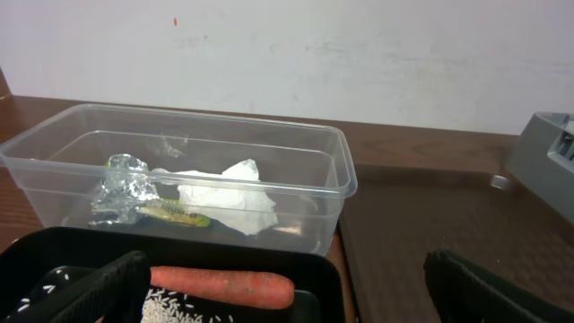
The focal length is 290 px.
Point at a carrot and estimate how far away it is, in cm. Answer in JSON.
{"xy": [247, 288], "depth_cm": 24.1}
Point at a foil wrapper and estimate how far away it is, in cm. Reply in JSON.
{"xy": [128, 191], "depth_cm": 25.7}
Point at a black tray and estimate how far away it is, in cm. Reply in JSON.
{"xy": [66, 249], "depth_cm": 26.3}
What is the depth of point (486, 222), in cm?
37.4
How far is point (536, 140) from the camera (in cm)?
45.1
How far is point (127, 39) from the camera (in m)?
0.54
